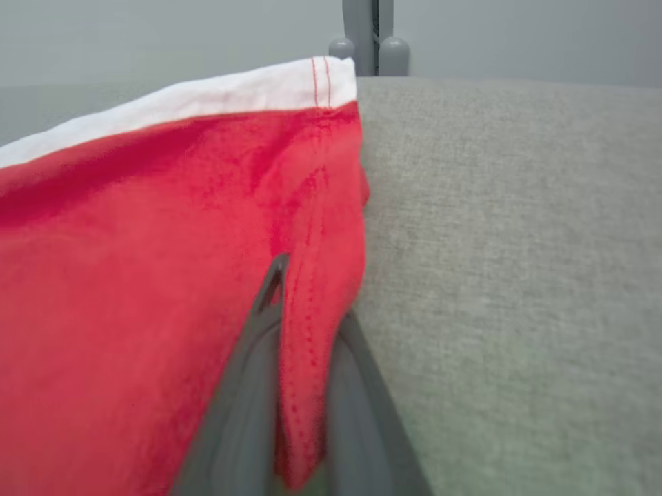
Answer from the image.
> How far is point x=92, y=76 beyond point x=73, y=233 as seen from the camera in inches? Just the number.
20.5
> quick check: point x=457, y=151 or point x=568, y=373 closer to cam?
point x=568, y=373
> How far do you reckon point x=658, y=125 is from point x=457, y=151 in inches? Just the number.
3.3
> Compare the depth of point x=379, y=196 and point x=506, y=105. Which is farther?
point x=506, y=105
